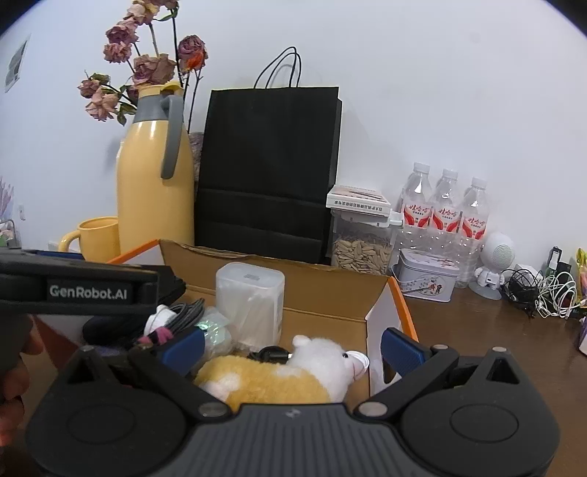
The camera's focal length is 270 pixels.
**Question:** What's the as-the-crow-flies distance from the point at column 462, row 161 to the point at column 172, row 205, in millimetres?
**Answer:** 550 mm

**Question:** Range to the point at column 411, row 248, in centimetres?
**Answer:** 48.6 cm

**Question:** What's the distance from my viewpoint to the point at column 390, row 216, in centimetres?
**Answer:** 40.2 cm

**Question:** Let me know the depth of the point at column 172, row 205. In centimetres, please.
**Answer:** 38.4 cm

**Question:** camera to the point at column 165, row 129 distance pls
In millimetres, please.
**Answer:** 343 mm

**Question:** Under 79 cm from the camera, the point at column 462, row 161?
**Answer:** yes

